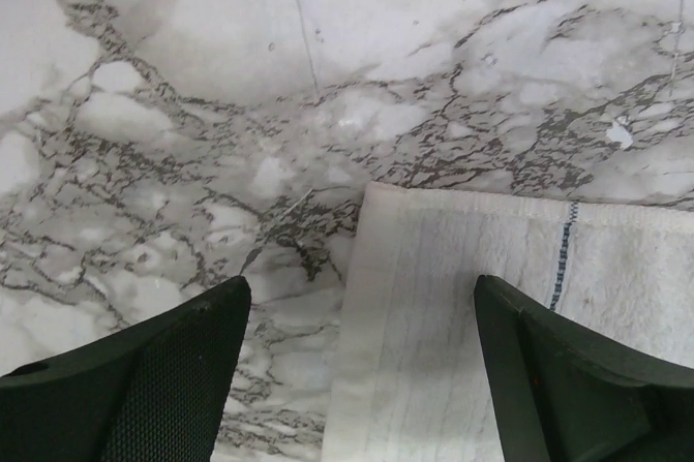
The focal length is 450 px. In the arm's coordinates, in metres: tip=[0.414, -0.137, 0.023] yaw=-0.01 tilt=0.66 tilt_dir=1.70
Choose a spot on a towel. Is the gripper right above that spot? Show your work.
Towel: at (688, 283)
Going straight down, the gripper lands at: (365, 277)
Gap right in the image ~ 0.107 m
Gap up in the image ~ 0.002 m
Image right, in the arm's axes = (cos(yaw), sin(yaw)) = (cos(-0.01), sin(-0.01)) = (1.000, -0.010)
Image up, in the arm's axes = (-sin(yaw), cos(yaw)) = (0.010, 1.000)
Move = gap right * image right + gap up * image up = 0.107 * (1.000, -0.010) + 0.002 * (0.010, 1.000) = (0.107, 0.001) m
New position = tip + move = (0.414, -0.137) + (0.107, 0.001) = (0.521, -0.136) m
Distance to move = sqrt(0.107**2 + 0.001**2) = 0.107 m
Lined up (within 0.02 m)? 0.107 >= 0.02, so no
